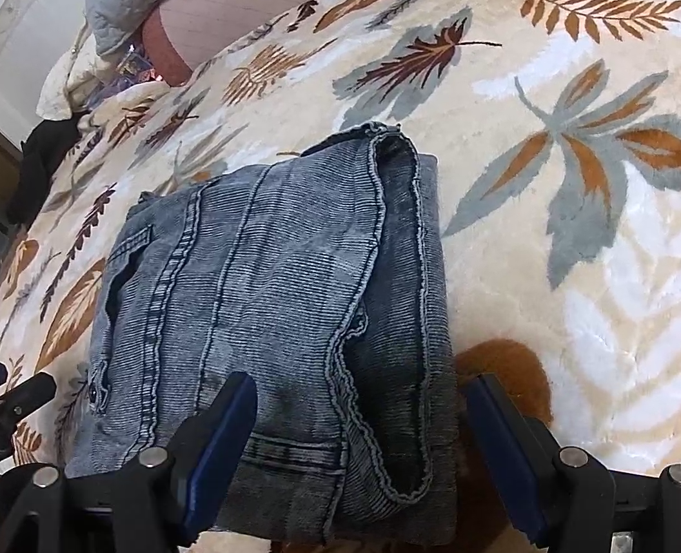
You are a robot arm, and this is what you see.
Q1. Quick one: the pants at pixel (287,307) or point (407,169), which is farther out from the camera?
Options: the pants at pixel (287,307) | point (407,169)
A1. point (407,169)

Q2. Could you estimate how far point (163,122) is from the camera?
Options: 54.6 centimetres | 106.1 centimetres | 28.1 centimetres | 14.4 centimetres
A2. 54.6 centimetres

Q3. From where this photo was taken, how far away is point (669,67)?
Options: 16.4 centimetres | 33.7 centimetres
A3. 16.4 centimetres

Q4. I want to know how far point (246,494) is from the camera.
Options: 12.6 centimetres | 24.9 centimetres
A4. 12.6 centimetres

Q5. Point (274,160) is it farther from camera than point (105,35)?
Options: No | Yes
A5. No

